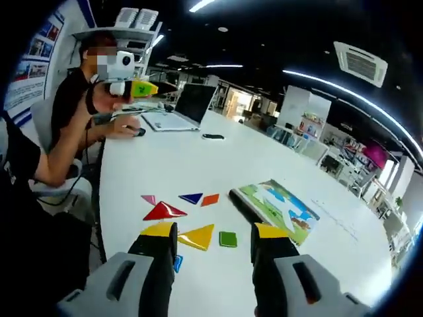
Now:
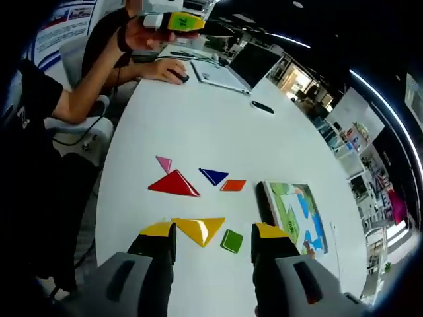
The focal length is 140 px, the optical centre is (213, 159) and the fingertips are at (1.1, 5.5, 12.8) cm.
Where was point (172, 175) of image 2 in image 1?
[159, 206]
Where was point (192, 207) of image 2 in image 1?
[183, 224]
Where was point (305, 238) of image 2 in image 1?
[290, 216]
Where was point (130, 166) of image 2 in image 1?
[122, 207]
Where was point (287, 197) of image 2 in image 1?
[259, 193]
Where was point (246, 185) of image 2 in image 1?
[221, 197]
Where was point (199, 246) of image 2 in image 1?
[201, 250]
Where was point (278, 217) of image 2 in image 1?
[257, 208]
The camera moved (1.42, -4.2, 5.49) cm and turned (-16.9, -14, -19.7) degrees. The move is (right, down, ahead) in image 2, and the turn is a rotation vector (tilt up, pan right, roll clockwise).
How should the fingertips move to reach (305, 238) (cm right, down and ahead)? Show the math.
Match in image 1: (290, 216)
Lens distortion: too large to triangulate
Estimated depth ≈ 20.5 cm
Right of the camera ≈ 18.9 cm
Down from the camera ≈ 16.3 cm
From the fingertips = (right, down, depth) − fingertips = (18.9, 16.3, 20.5) − (1.1, 5.5, 12.8) = (17.8, 10.8, 7.7) cm
Would closing now pinch that exact spot? no
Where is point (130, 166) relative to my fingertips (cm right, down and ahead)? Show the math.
Match in image 1: (122, 207)
Lens distortion: too large to triangulate
Estimated depth ≈ 19.8 cm
Right of the camera ≈ -13.4 cm
Down from the camera ≈ 1.1 cm
From the fingertips = (right, down, depth) − fingertips = (-13.4, 1.1, 19.8) − (1.1, 5.5, 12.8) = (-14.5, -4.4, 7.0) cm
Would closing now pinch that exact spot? no
